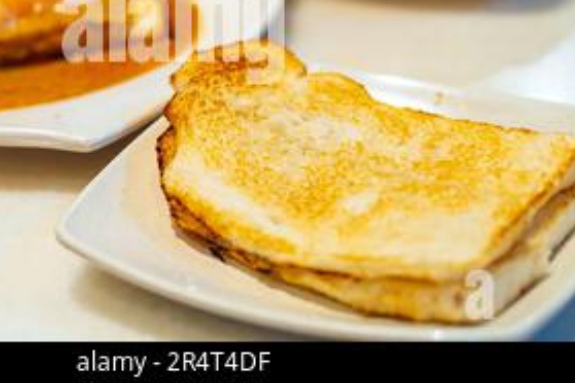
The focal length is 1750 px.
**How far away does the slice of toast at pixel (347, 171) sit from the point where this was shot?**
593 millimeters

